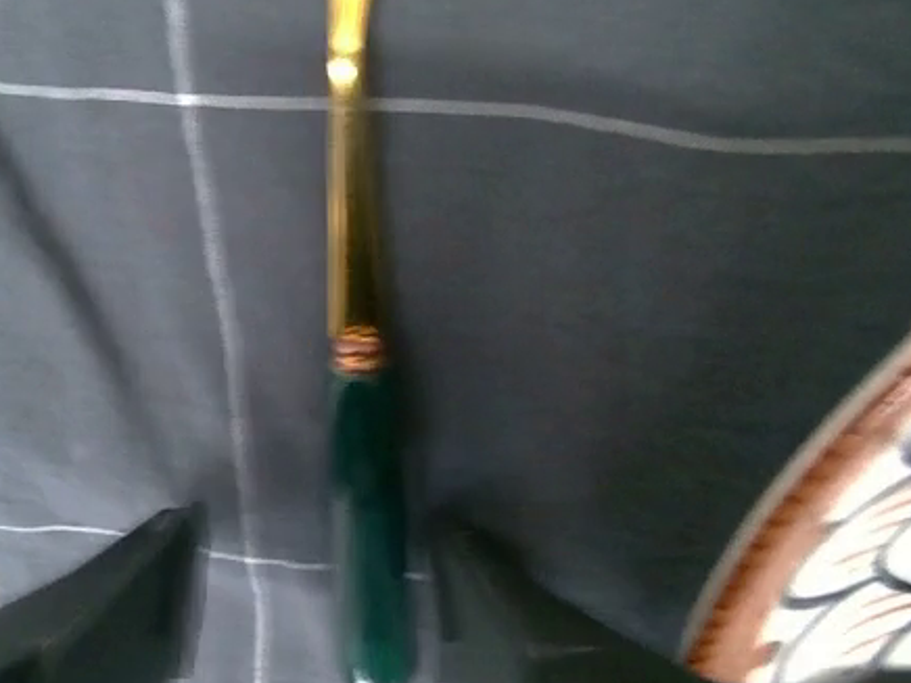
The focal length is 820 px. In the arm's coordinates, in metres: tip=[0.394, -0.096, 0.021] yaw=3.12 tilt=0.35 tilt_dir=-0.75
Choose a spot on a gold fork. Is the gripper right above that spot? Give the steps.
Gold fork: pixel (370, 633)
Going straight down, the gripper lands at: (316, 521)
Gap right in the picture ~ 0.012 m
Gap up in the picture ~ -0.021 m
Picture right, in the arm's axes = (cos(yaw), sin(yaw)) = (cos(3.12), sin(3.12)) = (-1.000, 0.022)
Picture up, in the arm's axes = (-sin(yaw), cos(yaw)) = (-0.022, -1.000)
Move = gap right * picture right + gap up * picture up = 0.012 * (-1.000, 0.022) + (-0.021) * (-0.022, -1.000) = (-0.012, 0.021) m
Target = tip + move = (0.394, -0.096) + (-0.012, 0.021) = (0.382, -0.075) m
Length of the move = sqrt((-0.012)**2 + 0.021**2) = 0.024 m
Lined up (within 0.02 m)? 0.024 >= 0.02, so no
